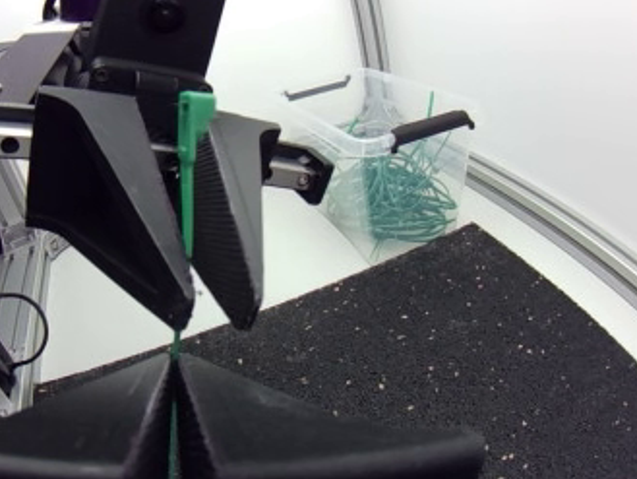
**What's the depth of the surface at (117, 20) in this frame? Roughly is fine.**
About 14 cm

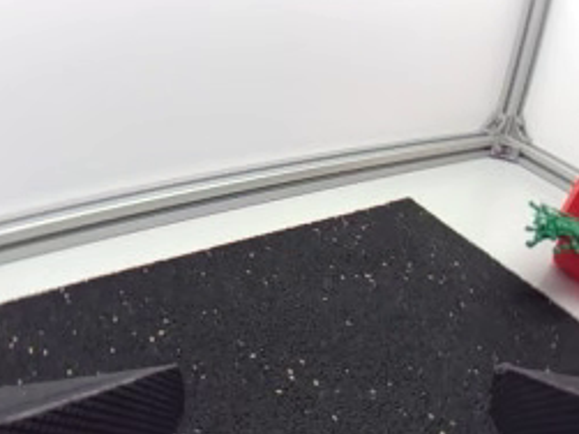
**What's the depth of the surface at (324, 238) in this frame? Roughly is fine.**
About 60 cm

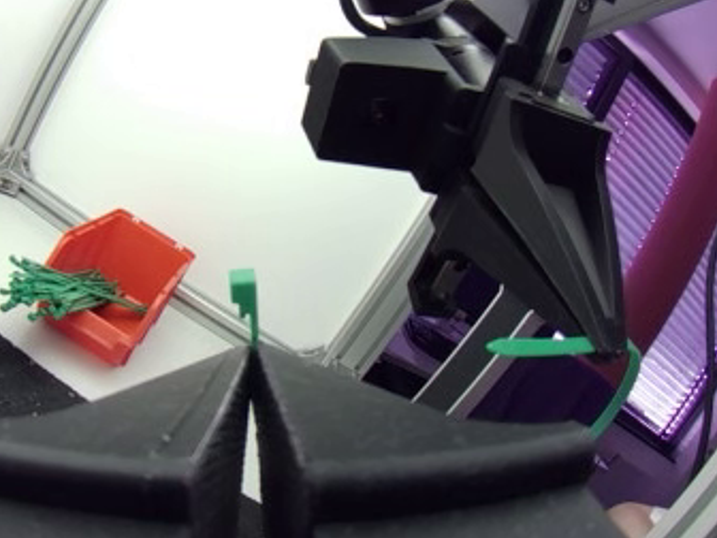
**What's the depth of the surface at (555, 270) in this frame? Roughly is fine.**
About 13 cm

